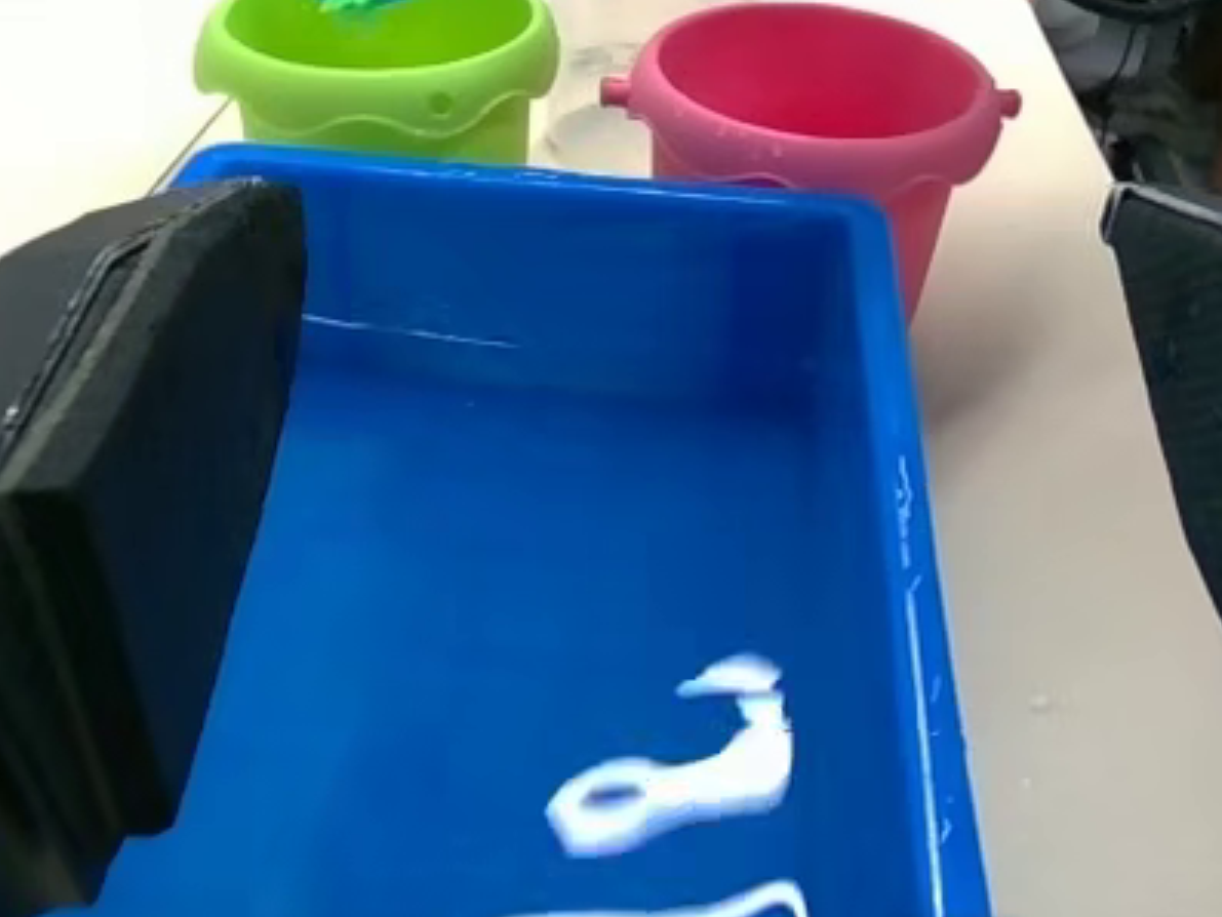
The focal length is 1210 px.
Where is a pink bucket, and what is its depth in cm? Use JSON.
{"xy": [826, 100], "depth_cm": 38.2}
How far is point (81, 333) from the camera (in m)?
0.065
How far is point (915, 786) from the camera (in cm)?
17.8
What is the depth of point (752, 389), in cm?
33.6
